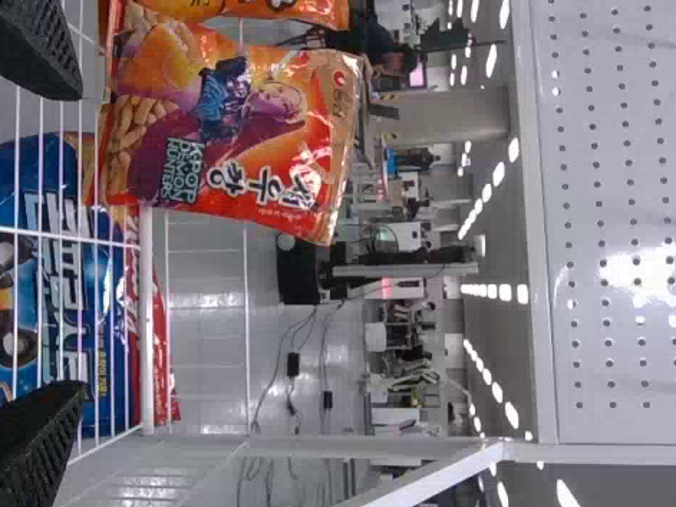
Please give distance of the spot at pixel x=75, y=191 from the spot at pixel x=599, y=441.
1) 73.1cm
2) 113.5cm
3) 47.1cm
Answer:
3
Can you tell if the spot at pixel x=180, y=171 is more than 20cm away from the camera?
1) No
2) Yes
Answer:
2
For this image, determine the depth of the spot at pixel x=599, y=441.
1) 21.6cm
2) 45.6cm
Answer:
2
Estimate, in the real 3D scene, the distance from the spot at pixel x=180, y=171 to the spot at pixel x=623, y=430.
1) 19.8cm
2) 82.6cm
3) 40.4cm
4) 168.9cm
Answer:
3
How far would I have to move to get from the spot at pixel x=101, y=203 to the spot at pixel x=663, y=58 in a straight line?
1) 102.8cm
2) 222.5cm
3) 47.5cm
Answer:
3
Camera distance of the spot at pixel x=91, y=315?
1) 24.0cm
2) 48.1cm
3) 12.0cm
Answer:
2
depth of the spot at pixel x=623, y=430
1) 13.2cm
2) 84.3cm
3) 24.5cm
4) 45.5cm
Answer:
4
